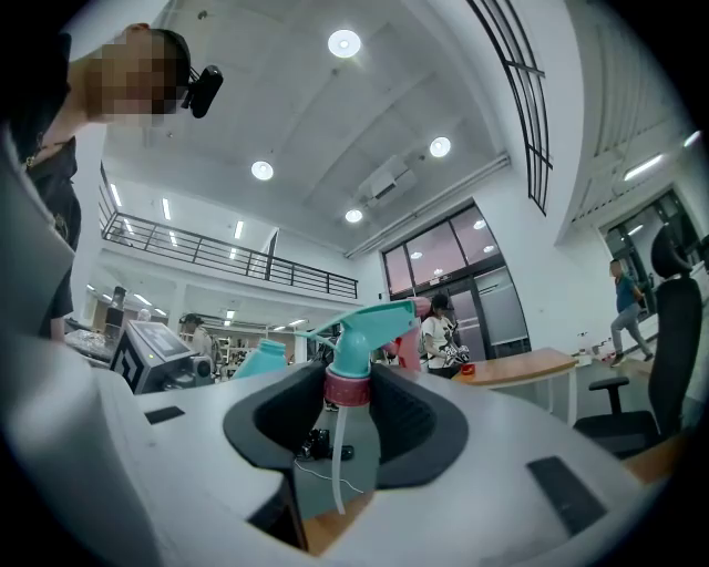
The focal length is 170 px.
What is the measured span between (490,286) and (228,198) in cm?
636.7

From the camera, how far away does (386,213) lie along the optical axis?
4.831 meters

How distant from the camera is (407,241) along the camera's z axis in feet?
16.098

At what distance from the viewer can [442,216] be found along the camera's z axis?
402.7 cm

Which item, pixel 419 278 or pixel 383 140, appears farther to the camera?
pixel 419 278

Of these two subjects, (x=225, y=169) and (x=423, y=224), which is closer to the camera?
(x=225, y=169)

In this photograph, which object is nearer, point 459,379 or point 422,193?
point 459,379

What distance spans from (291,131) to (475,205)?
4.605 metres

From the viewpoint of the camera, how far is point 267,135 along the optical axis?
2.618 meters

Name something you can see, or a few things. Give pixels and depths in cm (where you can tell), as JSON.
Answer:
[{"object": "pink collar", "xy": [345, 387], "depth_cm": 9.1}, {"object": "bottle", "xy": [263, 360]}]

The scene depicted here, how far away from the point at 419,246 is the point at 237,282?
15.594 feet

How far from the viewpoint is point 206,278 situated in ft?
9.399

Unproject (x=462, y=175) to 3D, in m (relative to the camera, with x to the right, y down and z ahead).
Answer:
(2.983, -2.832, 3.555)

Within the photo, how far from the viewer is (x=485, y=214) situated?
309.1 centimetres

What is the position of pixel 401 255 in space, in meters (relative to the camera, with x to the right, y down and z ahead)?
(1.524, -0.784, 4.891)

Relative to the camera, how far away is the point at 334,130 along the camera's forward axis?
9.143 feet

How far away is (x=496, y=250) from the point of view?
3019mm

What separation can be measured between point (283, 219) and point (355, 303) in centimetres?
313.6
